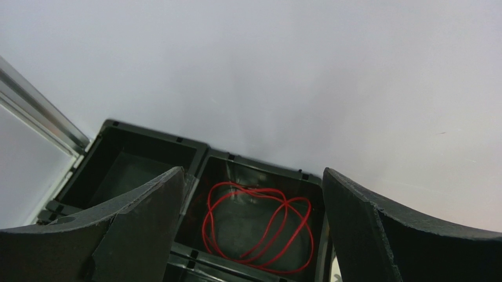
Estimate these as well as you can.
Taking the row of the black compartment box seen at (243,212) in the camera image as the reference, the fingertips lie above it.
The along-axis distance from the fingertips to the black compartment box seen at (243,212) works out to 68mm.
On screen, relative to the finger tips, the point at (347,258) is lower.
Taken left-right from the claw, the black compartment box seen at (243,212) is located 15mm to the left.
